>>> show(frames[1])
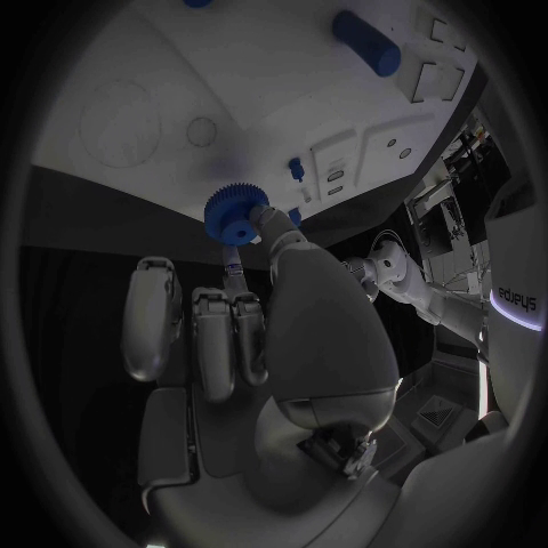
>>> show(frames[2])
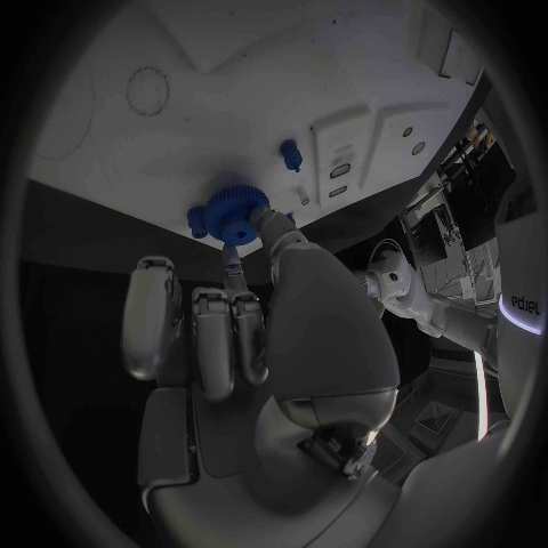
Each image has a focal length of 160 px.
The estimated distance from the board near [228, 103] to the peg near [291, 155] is 56 mm.
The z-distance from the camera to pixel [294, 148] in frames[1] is 138 mm.
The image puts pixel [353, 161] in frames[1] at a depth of 165 mm.
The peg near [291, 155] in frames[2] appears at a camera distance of 105 mm.
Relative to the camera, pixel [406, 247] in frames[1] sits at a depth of 1017 mm.
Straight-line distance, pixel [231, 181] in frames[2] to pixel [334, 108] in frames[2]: 99 mm.
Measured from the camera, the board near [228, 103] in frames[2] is 67 mm away.
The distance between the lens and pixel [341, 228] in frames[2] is 347 mm.
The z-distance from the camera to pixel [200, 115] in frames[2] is 67 mm.
